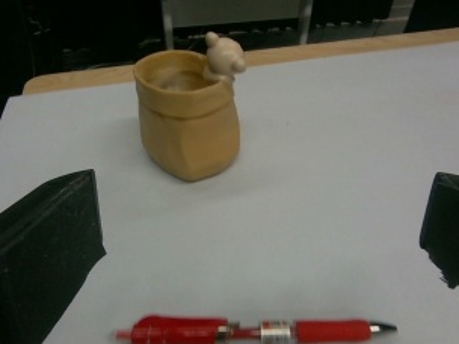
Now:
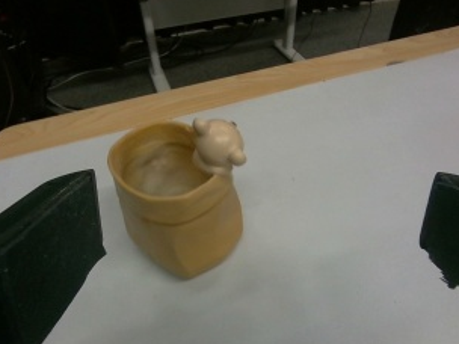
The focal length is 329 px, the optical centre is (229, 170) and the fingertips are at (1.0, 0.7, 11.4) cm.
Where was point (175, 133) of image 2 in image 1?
[190, 62]
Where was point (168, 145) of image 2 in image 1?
[183, 73]
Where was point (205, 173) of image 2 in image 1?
[212, 81]
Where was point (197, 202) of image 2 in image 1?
[203, 100]
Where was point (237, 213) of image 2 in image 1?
[236, 130]
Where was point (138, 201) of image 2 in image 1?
[154, 95]
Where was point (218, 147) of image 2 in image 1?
[224, 56]
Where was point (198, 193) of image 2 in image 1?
[205, 92]
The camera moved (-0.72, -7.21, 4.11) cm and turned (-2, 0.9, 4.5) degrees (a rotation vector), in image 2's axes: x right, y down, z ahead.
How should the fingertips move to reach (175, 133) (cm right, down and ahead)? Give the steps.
In image 1: (190, 62)
Lens distortion: small
Corrected for the turn = (190, 62) rotated by (2, -0.9, -4.5) degrees = (175, 53)
Shift in y = 53 - 133 = -80 px
Pixels from centre = 53 - 170 = -117 px
Depth = (focal length * move down - pixels from centre * move ahead) / shift = (329 * (-7.21) - (-117) * 4.11) / (-80) = (-2372.09 - (-480.87)) / (-80) = -1891.22 / (-80) = 23.6 cm
Right of the camera = (x - centre x) * depth / focal length = (175 - 229) * 23.6 / 329 = -3.9 cm
Down from the camera = (y - centre y) * depth / focal length = (133 - 170) * 23.6 / 329 = -2.7 cm
From the fingertips = (right, down, depth) - fingertips = (-3.9, -2.7, 23.6) - (1.0, 0.7, 11.4) = (-4.9, -3.4, 12.2) cm
Between the fingers? no
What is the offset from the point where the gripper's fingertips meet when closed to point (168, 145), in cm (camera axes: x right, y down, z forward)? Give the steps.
In image 1: (183, 73)
Lens distortion: small
Corrected for the turn = (183, 73) rotated by (2, -0.9, -4.5) degrees = (169, 64)
Shift in y = 64 - 145 = -81 px
Pixels from centre = 64 - 170 = -106 px
Depth = (focal length * move down - pixels from centre * move ahead) / shift = (329 * (-7.21) - (-106) * 4.11) / (-81) = (-2372.09 - (-435.66)) / (-81) = -1936.43 / (-81) = 23.9 cm
Right of the camera = (x - centre x) * depth / focal length = (168 - 229) * 23.9 / 329 = -4.4 cm
Down from the camera = (y - centre y) * depth / focal length = (145 - 170) * 23.9 / 329 = -1.8 cm
From the fingertips = (right, down, depth) - fingertips = (-4.4, -1.8, 23.9) - (1.0, 0.7, 11.4) = (-5.4, -2.5, 12.5) cm
Between the fingers? no
